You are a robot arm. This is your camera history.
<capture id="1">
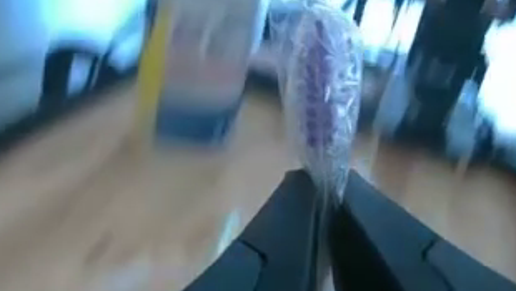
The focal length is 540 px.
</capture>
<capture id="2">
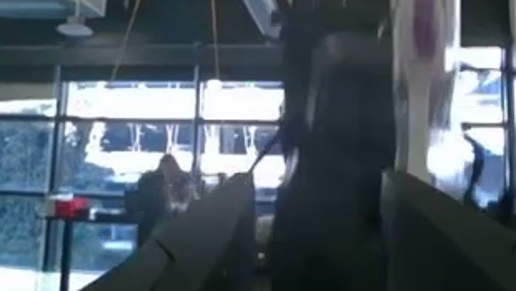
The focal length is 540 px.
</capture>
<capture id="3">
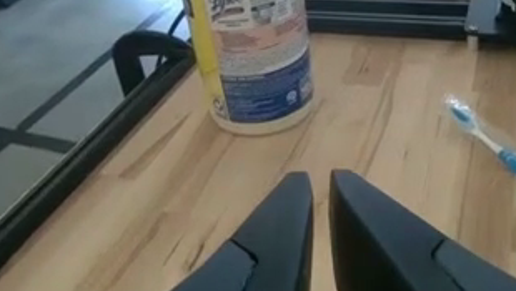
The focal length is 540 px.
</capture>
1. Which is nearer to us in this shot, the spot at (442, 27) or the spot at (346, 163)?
The spot at (346, 163).
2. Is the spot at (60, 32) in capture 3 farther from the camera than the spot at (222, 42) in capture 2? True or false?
False.
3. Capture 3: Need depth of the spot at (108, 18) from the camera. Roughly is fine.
Around 295 cm.
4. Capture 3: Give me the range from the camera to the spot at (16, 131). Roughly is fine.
Around 218 cm.
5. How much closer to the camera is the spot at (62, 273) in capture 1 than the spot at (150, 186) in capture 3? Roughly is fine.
9 cm.
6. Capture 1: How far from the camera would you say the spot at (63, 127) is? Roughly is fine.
Around 56 cm.
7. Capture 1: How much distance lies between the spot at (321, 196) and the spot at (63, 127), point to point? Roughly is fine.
Around 51 cm.
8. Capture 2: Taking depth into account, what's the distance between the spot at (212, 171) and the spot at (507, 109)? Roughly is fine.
Around 259 cm.
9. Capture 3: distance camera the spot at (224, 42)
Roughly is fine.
Around 45 cm.
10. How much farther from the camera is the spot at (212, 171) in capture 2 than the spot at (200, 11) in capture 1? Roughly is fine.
433 cm.
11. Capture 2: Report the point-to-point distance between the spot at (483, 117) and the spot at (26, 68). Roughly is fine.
Around 423 cm.
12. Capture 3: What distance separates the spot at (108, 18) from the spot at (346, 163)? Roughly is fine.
Around 274 cm.
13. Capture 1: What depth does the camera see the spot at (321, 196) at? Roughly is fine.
Around 9 cm.
